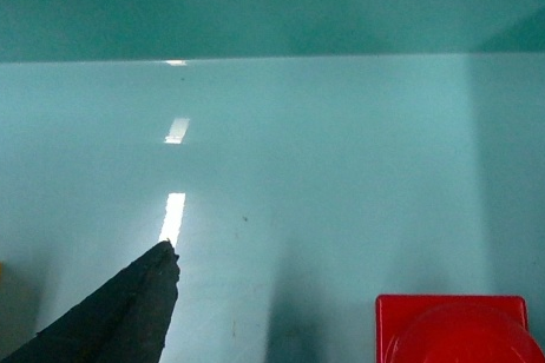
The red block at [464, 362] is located three centimetres from the end effector's fingertips.
